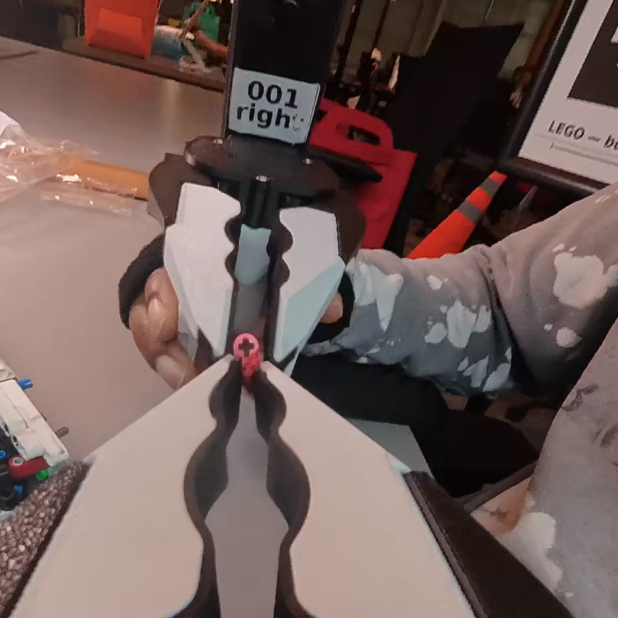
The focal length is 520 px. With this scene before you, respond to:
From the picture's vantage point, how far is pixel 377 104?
17.867 ft

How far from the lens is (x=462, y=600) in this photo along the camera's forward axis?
68 millimetres

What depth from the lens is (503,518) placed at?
1.082ft

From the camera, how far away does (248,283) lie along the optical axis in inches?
9.61

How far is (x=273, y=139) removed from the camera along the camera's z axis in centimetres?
28.1

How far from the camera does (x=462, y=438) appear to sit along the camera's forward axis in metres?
0.506

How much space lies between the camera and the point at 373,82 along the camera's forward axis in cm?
554.7

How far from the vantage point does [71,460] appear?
262mm

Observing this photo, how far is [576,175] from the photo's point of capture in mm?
698
